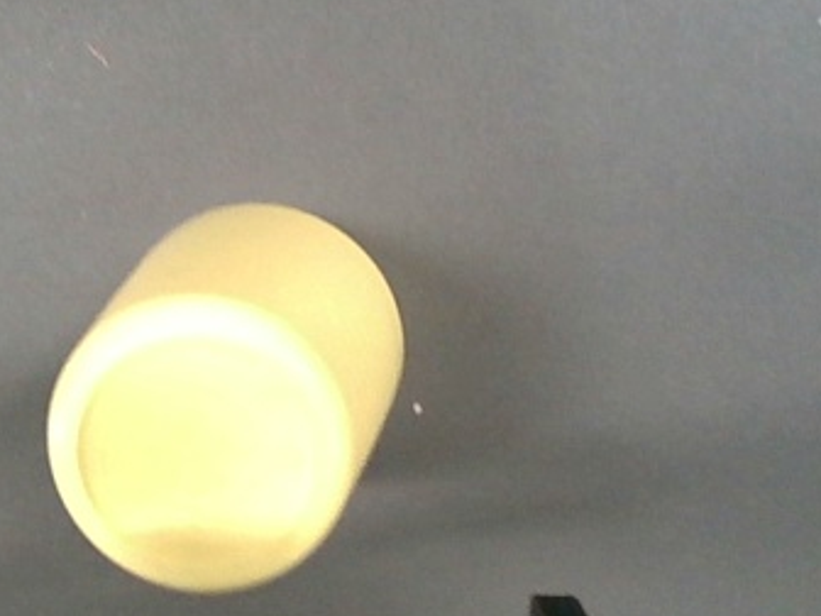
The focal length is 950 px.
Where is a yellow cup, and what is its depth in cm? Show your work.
Location: (221, 404)
Edges: (91, 328), (362, 463)
Size in pixels = sqrt((362 - 91)^2 + (463 - 328)^2) = 303 px
True size: about 5.6 cm
Distance = focal length * true size / size in pixels = 950 * 5.6 / 303 = 17.6 cm
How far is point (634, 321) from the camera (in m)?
0.244
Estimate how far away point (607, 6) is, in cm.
23.1
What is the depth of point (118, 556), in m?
0.177
